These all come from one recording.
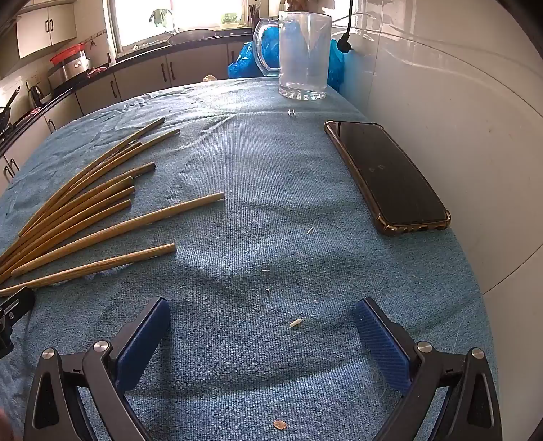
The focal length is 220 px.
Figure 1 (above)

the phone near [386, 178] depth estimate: 17 cm
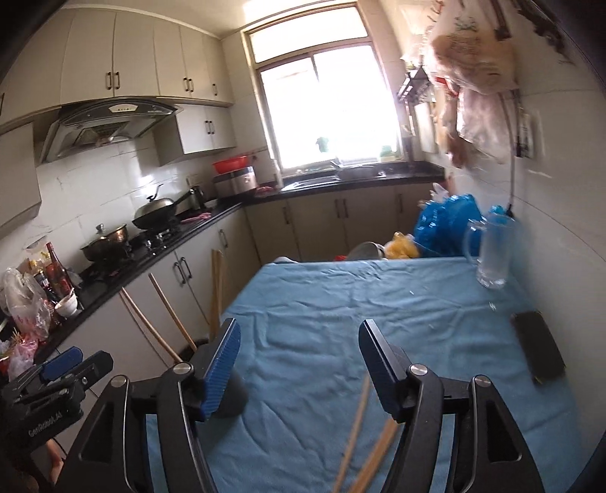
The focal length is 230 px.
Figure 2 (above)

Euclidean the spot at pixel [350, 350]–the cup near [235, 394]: 19 cm
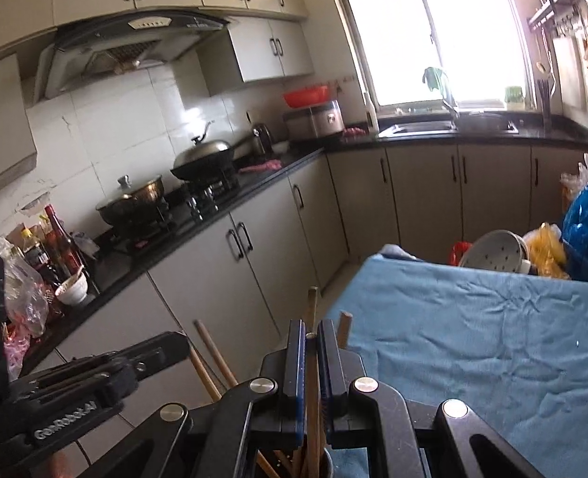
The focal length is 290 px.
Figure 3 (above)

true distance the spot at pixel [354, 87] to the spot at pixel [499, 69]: 100 cm
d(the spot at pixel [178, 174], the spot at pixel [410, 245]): 128 cm
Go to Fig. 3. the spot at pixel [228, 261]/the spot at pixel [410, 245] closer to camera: the spot at pixel [228, 261]
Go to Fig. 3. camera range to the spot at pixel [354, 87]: 177 cm
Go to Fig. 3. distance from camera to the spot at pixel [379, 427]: 6 cm
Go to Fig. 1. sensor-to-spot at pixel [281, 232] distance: 14 cm
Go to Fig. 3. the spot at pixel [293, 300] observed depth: 143 cm
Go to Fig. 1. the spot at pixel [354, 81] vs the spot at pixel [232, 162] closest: the spot at pixel [232, 162]
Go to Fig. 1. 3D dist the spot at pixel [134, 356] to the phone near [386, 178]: 21 cm
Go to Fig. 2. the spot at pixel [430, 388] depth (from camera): 6 cm
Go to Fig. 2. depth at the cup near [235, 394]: 28 cm
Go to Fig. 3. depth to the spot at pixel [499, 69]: 121 cm
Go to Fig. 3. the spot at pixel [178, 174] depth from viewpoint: 122 cm
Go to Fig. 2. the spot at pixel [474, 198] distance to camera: 55 cm
